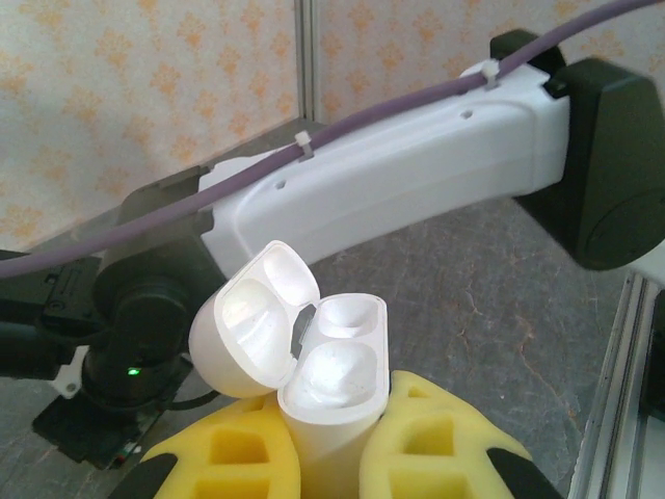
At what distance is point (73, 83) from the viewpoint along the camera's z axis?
566 mm

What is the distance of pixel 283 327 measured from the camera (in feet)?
0.290

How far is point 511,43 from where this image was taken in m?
0.218

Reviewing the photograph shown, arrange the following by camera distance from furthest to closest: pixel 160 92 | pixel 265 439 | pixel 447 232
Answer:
1. pixel 160 92
2. pixel 447 232
3. pixel 265 439

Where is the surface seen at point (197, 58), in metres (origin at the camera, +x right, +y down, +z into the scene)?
(-0.226, -0.334, 0.708)

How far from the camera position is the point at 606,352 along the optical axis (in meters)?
0.453

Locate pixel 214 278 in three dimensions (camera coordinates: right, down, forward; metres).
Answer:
(-0.055, 0.013, 0.199)

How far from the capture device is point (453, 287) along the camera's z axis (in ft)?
1.742

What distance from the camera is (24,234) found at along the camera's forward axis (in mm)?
585

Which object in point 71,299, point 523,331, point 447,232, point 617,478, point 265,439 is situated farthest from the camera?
point 447,232

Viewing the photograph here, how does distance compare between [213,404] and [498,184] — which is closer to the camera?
[498,184]

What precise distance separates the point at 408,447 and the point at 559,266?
0.583 metres

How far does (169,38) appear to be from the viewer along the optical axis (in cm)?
65.5

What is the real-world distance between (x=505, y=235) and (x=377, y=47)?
461 millimetres

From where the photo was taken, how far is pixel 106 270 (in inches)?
7.38

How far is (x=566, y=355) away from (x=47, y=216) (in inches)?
28.32

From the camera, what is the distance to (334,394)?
7.7 cm

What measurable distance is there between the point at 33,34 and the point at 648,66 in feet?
2.741

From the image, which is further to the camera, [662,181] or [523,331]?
[523,331]

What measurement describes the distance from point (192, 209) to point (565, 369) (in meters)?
0.431

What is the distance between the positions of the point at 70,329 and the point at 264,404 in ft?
0.608

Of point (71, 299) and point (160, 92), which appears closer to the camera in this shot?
point (71, 299)

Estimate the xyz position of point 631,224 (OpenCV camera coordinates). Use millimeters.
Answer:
(157, -14, 210)
